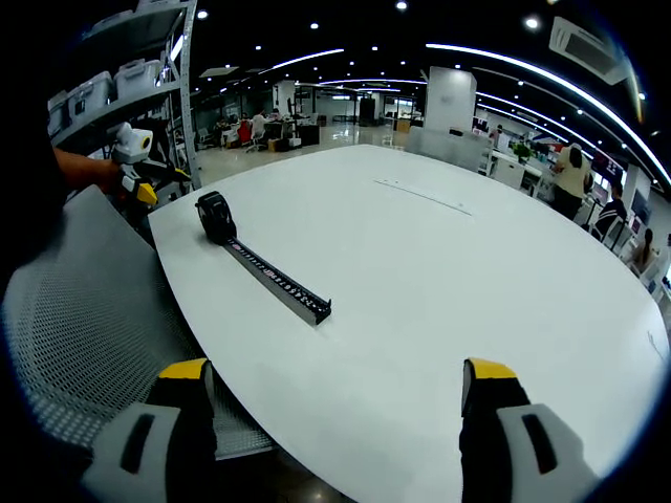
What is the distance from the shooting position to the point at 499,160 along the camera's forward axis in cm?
206.1

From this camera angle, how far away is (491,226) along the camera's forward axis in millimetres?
447

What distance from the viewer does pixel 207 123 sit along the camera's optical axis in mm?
4716

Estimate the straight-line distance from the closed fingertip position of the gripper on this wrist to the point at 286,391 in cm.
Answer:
9.7

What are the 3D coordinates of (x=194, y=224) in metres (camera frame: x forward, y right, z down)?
(0.420, -0.327, -0.079)

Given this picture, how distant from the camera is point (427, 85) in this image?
4.161 metres

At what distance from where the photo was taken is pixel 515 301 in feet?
0.860

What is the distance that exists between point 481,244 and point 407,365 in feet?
1.029

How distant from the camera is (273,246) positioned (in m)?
0.354

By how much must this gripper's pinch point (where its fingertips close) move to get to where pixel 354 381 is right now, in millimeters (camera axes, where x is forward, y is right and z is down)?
(63, 11, 55)

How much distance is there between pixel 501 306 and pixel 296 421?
303 mm

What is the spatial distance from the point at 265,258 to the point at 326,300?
0.127 m

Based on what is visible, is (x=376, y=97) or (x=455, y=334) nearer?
(x=455, y=334)

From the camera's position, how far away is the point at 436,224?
1.412 feet

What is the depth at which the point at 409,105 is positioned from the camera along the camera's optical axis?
4.963m

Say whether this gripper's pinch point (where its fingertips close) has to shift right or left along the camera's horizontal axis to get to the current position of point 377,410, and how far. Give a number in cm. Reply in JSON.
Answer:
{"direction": "right", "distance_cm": 3.1}

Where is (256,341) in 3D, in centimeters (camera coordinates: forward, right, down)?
(21.9, -9.1, 8.9)

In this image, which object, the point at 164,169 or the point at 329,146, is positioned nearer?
the point at 164,169

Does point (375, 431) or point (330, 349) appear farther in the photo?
point (330, 349)

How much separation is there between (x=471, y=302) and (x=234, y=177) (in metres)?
0.767

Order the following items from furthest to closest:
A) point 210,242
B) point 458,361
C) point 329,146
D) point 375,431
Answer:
point 329,146, point 210,242, point 458,361, point 375,431

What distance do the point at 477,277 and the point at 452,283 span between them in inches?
2.22

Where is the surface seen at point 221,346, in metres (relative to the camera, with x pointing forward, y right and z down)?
(0.208, -0.131, 0.096)

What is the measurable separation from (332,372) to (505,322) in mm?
240

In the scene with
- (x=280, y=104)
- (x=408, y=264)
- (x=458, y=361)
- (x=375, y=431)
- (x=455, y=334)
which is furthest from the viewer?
(x=280, y=104)

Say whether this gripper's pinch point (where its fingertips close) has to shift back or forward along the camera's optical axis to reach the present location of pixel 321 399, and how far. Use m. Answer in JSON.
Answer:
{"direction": "forward", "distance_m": 0.048}

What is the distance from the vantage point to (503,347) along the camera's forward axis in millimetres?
205
